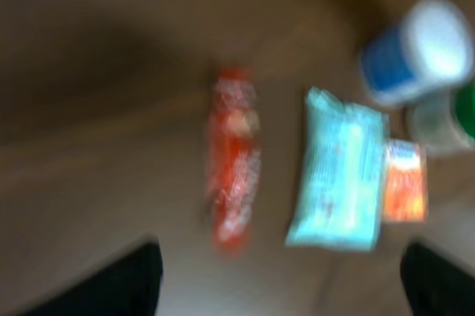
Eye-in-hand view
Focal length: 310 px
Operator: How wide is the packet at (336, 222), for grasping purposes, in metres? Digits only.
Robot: 0.08
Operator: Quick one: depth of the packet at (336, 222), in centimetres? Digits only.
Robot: 28
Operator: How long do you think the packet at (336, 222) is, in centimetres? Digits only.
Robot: 14
